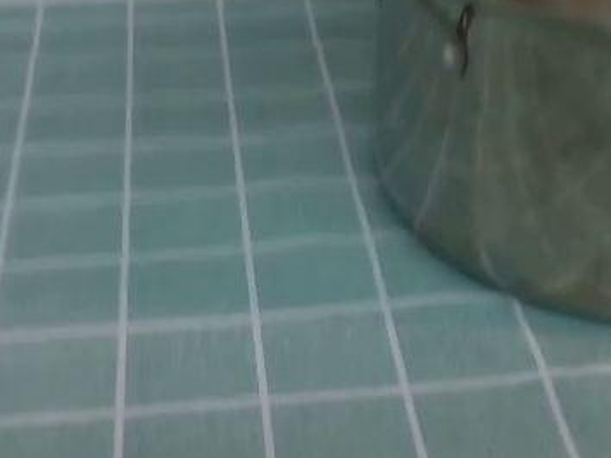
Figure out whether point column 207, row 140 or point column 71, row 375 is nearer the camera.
Weighing point column 71, row 375 against point column 207, row 140 for camera distance, the nearer is point column 71, row 375.
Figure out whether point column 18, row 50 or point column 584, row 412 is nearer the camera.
Weighing point column 584, row 412 against point column 18, row 50 for camera distance, the nearer is point column 584, row 412.
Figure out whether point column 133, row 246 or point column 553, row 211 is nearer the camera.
Weighing point column 553, row 211 against point column 133, row 246 for camera distance, the nearer is point column 553, row 211.
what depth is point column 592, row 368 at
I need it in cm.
Point column 592, row 368 appears at a camera distance of 37.6 cm.
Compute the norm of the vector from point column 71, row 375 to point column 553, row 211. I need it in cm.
The segment joining point column 71, row 375 and point column 553, row 211 has a length of 18.0 cm.
